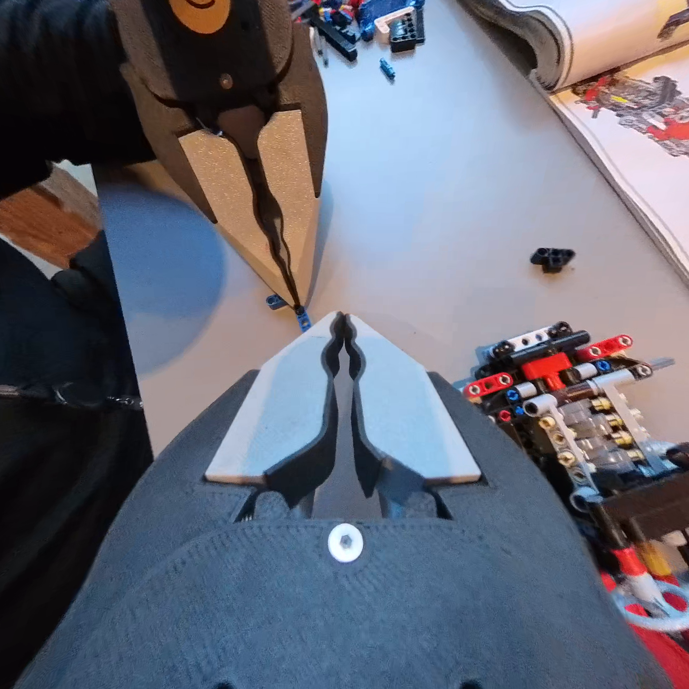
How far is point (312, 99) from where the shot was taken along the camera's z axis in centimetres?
14.4

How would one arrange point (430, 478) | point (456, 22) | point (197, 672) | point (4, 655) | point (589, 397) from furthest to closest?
point (456, 22) > point (4, 655) > point (589, 397) > point (430, 478) > point (197, 672)

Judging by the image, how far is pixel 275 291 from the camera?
0.591 ft

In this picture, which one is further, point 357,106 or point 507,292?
point 357,106

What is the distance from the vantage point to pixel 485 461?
0.222ft

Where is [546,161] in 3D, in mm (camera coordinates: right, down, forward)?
(152, -138, 217)

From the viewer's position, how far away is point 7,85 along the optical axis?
206mm

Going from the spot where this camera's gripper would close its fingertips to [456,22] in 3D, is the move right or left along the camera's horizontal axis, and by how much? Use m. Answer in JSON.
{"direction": "right", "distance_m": 0.107}

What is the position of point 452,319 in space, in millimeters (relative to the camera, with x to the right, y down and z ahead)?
(71, -16, 188)

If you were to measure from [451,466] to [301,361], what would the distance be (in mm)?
56

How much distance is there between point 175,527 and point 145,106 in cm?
17.9

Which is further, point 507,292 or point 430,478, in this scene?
point 507,292

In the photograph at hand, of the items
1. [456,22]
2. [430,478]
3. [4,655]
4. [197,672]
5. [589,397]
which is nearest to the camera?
[197,672]

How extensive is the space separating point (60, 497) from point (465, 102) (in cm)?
42.9

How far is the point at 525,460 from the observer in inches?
2.68

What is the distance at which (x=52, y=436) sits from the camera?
199 mm

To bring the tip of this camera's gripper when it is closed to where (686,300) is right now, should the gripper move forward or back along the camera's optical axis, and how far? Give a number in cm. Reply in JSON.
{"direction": "forward", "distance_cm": 2.4}

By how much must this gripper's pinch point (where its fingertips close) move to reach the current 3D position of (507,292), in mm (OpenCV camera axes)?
(108, -20, 37)

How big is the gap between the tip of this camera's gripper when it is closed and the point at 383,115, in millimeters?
210

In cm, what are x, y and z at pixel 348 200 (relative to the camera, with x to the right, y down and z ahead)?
(0.4, -11.2, 22.6)

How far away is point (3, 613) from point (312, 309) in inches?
10.43

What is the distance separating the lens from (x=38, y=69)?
0.20 m

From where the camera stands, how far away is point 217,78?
133 mm

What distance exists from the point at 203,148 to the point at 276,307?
95 mm

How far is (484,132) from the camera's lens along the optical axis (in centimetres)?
23.1

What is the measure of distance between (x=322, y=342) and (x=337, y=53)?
0.33 m

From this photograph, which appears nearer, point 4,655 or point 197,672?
point 197,672
